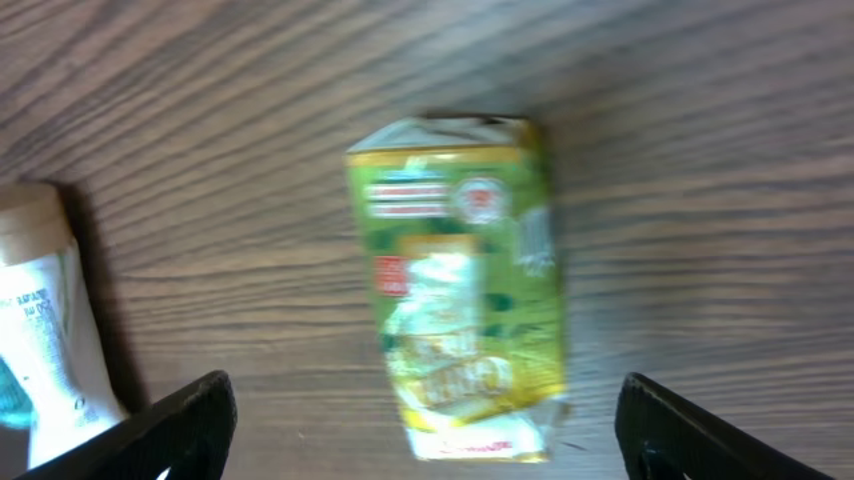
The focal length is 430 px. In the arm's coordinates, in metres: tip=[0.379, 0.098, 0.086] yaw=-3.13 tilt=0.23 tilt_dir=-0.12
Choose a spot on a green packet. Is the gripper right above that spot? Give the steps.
Green packet: pixel (446, 171)
Going straight down, the gripper lands at: (461, 278)
Error right in the image ≈ -0.007 m
Error up in the image ≈ 0.036 m
Image right, in the arm's axes = (cos(yaw), sin(yaw)) = (cos(-3.13), sin(-3.13)) = (-1.000, -0.012)
Image up, in the arm's axes = (-sin(yaw), cos(yaw)) = (0.012, -1.000)
Move = error right × image right + error up × image up = -0.007 × (-1.000, -0.012) + 0.036 × (0.012, -1.000) = (0.007, -0.036) m
New position = tip + move = (0.379, 0.098) + (0.007, -0.036) = (0.386, 0.062) m
Length of the move = √(0.007² + (-0.036)²) = 0.037 m
Lined up (within 0.02 m)? 0.037 ≥ 0.02, so no
